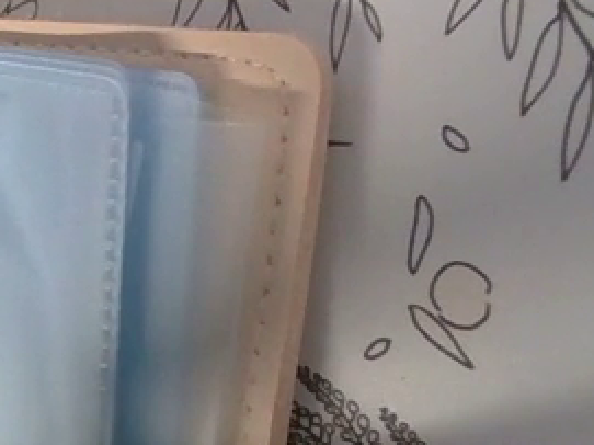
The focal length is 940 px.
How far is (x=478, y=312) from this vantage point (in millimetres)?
89

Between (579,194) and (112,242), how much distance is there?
43mm

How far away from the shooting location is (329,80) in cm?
9.1

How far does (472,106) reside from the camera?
0.286 ft

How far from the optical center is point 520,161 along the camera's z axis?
8.6 centimetres

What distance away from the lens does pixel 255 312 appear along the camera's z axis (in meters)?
0.093

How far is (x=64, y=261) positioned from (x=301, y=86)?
31 mm

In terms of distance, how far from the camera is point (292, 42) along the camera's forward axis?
9.2 cm

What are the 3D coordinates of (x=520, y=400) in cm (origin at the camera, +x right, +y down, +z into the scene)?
(1.9, 1.6, 8.8)

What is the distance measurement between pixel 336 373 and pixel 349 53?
3.1cm

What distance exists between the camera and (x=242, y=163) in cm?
9.1

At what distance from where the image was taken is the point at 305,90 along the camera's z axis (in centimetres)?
9.0

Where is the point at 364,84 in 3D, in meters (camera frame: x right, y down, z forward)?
(0.006, -0.013, 0.091)

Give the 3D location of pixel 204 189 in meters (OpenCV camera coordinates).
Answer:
(-0.009, -0.003, 0.092)

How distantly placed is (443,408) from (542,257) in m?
0.017

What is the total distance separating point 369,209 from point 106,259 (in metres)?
0.027

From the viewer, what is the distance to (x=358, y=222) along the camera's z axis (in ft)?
0.305
